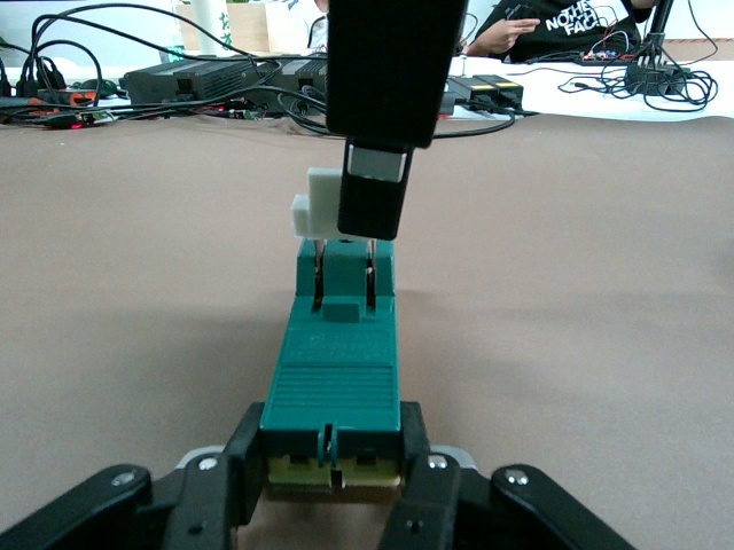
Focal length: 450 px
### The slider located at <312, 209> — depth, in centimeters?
I'd estimate 16.7 centimeters.

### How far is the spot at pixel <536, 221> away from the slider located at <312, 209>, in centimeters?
roughly 20.9 centimeters

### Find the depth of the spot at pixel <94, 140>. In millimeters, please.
Close to 535 millimeters.

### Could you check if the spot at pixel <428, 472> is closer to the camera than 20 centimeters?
Yes

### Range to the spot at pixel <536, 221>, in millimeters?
The depth is 320 millimeters.

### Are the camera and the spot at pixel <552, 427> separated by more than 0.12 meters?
Yes

